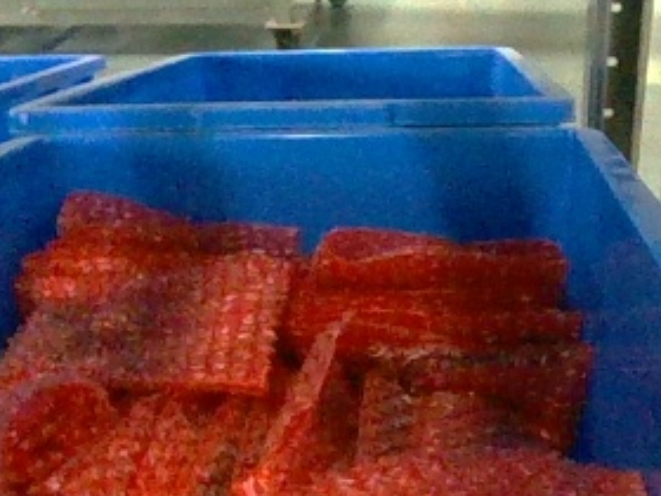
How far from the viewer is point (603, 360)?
0.419 metres

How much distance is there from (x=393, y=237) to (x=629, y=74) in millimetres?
428

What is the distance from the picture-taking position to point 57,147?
1.957ft

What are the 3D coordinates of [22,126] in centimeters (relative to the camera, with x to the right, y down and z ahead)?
(-18.0, -7.0, 60.9)

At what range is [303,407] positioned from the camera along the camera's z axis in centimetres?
38.4

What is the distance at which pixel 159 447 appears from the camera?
0.380m

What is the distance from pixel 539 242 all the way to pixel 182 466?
223 mm

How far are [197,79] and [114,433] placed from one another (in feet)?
2.168

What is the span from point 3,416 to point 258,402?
104mm

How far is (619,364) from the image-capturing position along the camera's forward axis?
14.79 inches

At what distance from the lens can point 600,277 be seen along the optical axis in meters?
0.429

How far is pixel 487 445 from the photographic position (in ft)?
1.330

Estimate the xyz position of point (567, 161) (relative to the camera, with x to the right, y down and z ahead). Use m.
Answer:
(0.140, -0.051, 0.555)

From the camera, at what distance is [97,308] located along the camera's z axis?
1.641 feet

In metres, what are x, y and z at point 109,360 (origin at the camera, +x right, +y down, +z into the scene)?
(-0.099, 0.052, 0.449)

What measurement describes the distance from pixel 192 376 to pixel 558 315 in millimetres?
184

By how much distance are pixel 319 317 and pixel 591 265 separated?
0.136m

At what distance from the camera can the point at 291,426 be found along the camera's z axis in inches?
14.50
